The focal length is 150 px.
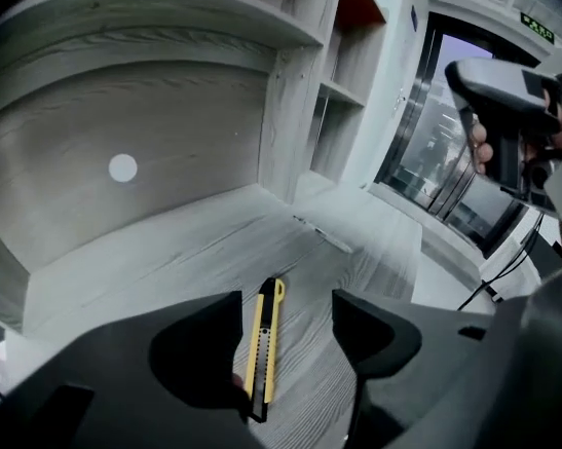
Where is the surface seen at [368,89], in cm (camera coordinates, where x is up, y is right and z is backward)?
(38.6, 24.6, -31.5)

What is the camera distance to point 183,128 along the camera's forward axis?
229 mm

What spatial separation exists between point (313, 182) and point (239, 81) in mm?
352

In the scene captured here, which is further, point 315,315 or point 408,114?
point 408,114

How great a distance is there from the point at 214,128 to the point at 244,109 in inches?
3.06

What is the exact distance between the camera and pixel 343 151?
1.500 feet

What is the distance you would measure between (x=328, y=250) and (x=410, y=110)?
2.201 m

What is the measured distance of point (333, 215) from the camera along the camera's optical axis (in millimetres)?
359

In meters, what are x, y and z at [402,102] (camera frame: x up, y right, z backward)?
(1.287, 1.261, -1.082)

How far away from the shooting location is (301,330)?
0.163 m

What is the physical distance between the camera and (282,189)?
37.0 centimetres

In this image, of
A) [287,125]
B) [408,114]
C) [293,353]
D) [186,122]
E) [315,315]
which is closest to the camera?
[293,353]

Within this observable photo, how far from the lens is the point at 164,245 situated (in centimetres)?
23.3

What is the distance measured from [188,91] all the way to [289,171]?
250 mm

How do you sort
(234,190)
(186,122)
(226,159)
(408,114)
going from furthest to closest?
(408,114), (234,190), (226,159), (186,122)

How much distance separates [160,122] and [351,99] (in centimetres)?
40.4

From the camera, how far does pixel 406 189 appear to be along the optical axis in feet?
5.571

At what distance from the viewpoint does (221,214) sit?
0.315 meters

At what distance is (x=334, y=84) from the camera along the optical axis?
0.217m

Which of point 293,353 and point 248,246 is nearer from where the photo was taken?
point 293,353

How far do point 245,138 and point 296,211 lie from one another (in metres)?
0.211

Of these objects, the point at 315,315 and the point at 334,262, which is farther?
the point at 334,262

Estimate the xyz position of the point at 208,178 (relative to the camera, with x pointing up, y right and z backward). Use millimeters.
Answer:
(105, -167, -328)
